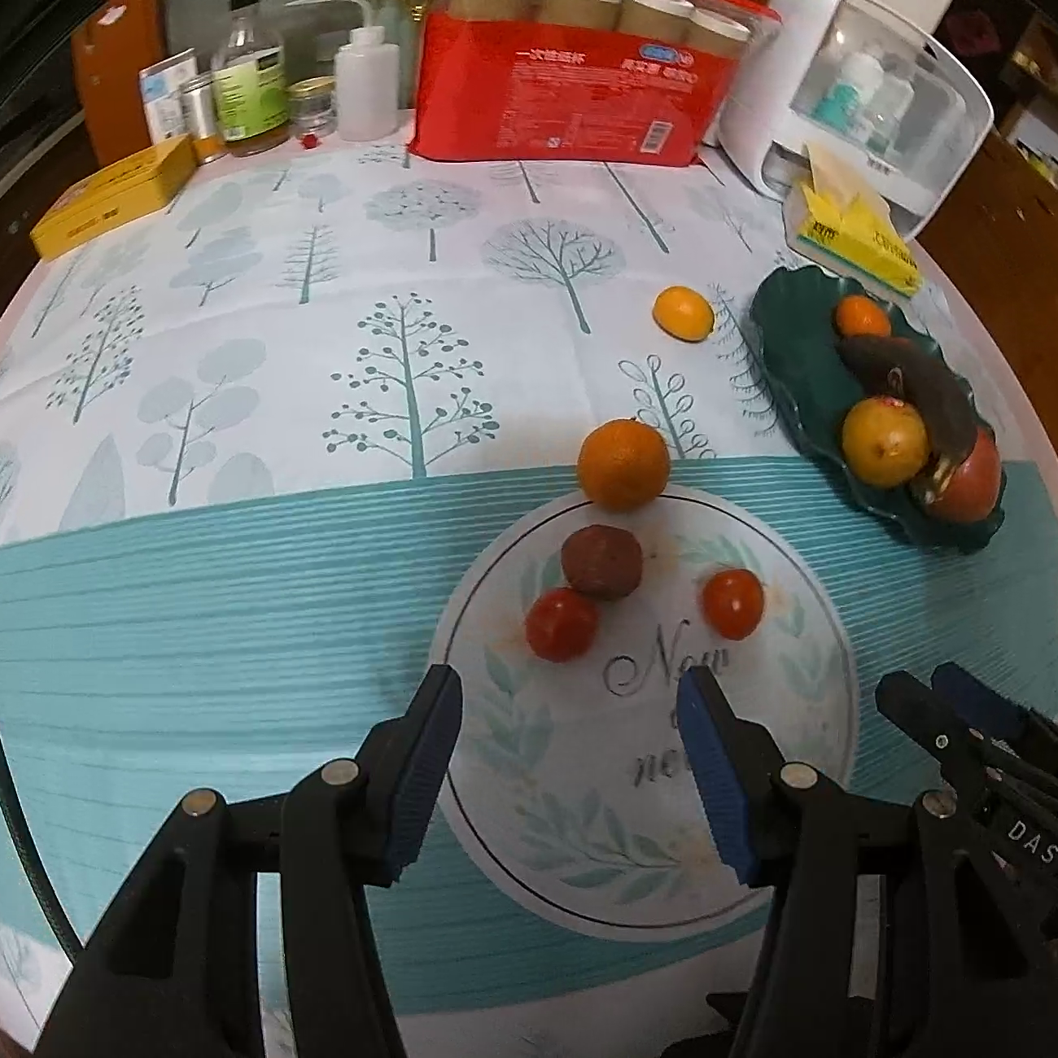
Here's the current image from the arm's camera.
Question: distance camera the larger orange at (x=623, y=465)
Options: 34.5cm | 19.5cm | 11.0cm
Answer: 19.5cm

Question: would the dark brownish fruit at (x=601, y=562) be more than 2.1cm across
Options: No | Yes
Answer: Yes

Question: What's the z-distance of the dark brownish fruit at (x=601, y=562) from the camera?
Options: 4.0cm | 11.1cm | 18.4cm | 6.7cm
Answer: 18.4cm

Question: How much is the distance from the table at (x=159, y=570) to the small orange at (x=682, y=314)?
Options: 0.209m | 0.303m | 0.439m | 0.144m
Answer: 0.303m

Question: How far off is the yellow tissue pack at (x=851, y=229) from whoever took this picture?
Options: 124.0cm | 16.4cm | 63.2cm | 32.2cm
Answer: 32.2cm

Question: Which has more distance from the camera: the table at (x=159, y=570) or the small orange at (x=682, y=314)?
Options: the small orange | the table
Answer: the small orange

